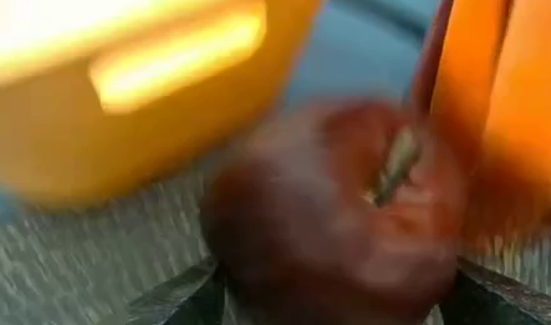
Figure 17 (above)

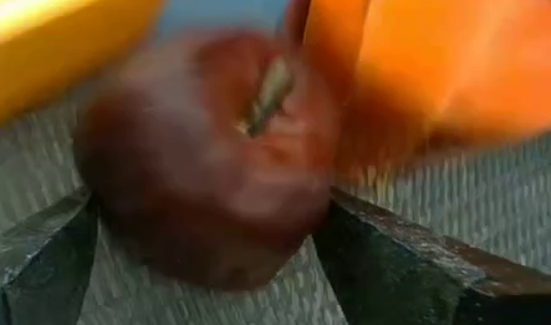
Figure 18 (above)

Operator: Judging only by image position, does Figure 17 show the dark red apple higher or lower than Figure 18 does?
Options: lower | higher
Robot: lower
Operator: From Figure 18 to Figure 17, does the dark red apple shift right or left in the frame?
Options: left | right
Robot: right
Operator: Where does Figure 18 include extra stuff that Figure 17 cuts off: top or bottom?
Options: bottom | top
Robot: bottom
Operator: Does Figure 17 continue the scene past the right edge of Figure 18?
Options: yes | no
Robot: no
